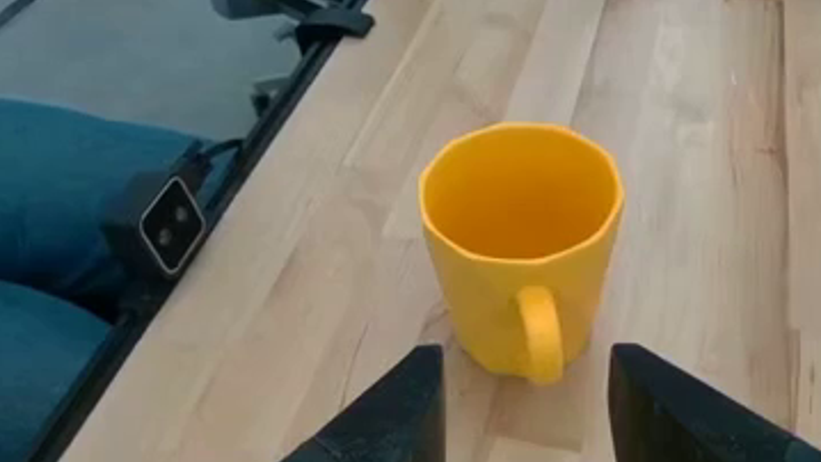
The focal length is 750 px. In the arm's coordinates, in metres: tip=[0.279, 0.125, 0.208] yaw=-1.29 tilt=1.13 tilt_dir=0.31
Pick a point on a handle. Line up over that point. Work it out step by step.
Handle: at (533, 298)
Going straight down, the gripper lands: below the image
Gap right in the image ≈ 0.009 m
Gap up in the image ≈ 0.132 m
Image right, in the arm's axes = (cos(yaw), sin(yaw)) = (cos(-1.29), sin(-1.29)) = (0.277, -0.961)
Image up, in the arm's axes = (-sin(yaw), cos(yaw)) = (0.961, 0.277)
Move = gap right × image right + gap up × image up = 0.009 × (0.277, -0.961) + 0.132 × (0.961, 0.277) = (0.129, 0.028) m
New position = tip + move = (0.279, 0.125) + (0.129, 0.028) = (0.408, 0.153) m
Length of the move = √(0.129² + 0.028²) = 0.132 m
Lined up to begin with (within 0.02 m)? 0.132 ≥ 0.02, so no
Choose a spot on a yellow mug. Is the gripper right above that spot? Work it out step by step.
Yellow mug: at (520, 181)
Going straight down, the gripper lands: below the image
Gap right in the image ≈ 0.008 m
Gap up in the image ≈ 0.213 m
Image right, in the arm's axes = (cos(yaw), sin(yaw)) = (cos(-1.29), sin(-1.29)) = (0.277, -0.961)
Image up, in the arm's axes = (-sin(yaw), cos(yaw)) = (0.961, 0.277)
Move = gap right × image right + gap up × image up = 0.008 × (0.277, -0.961) + 0.213 × (0.961, 0.277) = (0.207, 0.051) m
New position = tip + move = (0.279, 0.125) + (0.207, 0.051) = (0.486, 0.176) m
Length of the move = √(0.207² + 0.051²) = 0.213 m
Lined up (within 0.02 m)? 0.213 ≥ 0.02, so no
